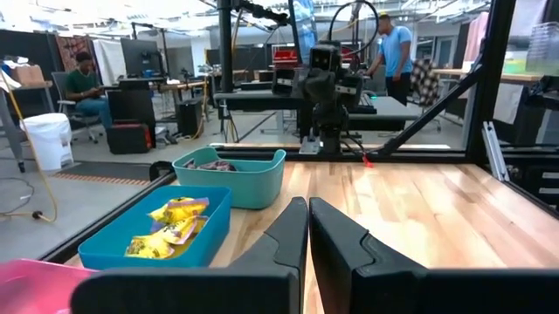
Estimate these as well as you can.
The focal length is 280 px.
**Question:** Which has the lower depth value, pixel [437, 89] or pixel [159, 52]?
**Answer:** Pixel [437, 89]

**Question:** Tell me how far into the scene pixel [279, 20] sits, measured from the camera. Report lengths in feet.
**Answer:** 4 feet

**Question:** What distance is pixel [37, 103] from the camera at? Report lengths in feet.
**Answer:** 12 feet

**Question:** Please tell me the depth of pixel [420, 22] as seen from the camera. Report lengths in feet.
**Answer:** 13 feet

